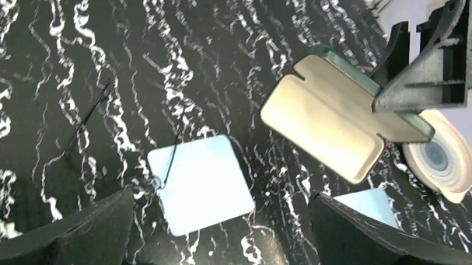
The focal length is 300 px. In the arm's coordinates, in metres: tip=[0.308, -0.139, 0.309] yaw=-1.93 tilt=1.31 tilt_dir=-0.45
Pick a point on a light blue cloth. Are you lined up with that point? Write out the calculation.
Light blue cloth: pixel (204, 193)
Where the gripper would land if lowered straight down: (152, 257)
Offset right in the picture ≈ 0.069 m
Offset up in the picture ≈ 0.097 m
Picture right, in the arm's axes = (cos(yaw), sin(yaw)) = (cos(-1.93), sin(-1.93)) = (-0.352, -0.936)
Picture up, in the arm's axes = (-sin(yaw), cos(yaw)) = (0.936, -0.352)
Move = offset right · picture right + offset up · picture up = 0.069 · (-0.352, -0.936) + 0.097 · (0.936, -0.352) = (0.067, -0.099) m
Target = tip + move = (0.308, -0.139) + (0.067, -0.099) = (0.375, -0.238) m
Distance to move = √(0.067² + (-0.099)²) = 0.120 m
Lined up (within 0.02 m)? 0.120 ≥ 0.02, so no
